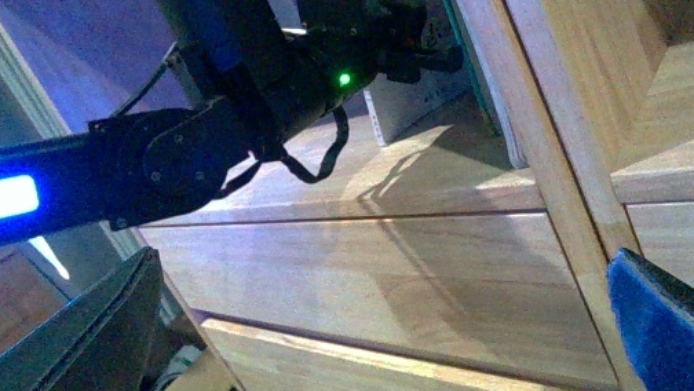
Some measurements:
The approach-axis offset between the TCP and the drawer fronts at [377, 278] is 9.8 inches.
